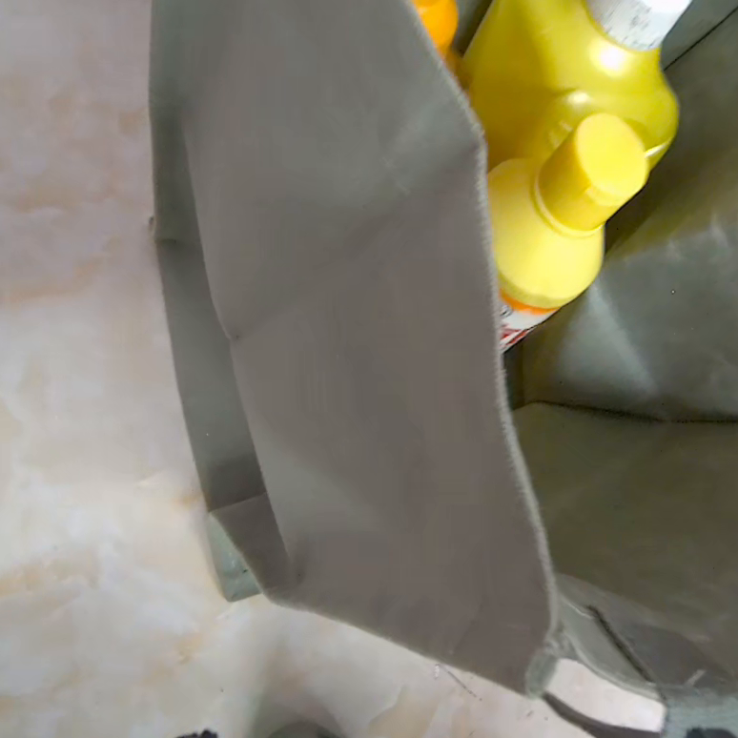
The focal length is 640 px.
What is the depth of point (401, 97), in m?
0.12
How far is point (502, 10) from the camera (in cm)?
23.5
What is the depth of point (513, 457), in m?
0.12
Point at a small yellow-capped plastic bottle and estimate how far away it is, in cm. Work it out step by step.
Location: (556, 198)
Opposite edges: (508, 160), (595, 275)
Size in pixels = sqrt((595 - 508)^2 + (275 - 160)^2) = 144 px
Real size: about 4.8 cm
Depth = focal length * real size / size in pixels = 640 * 4.8 / 144 = 21.3 cm
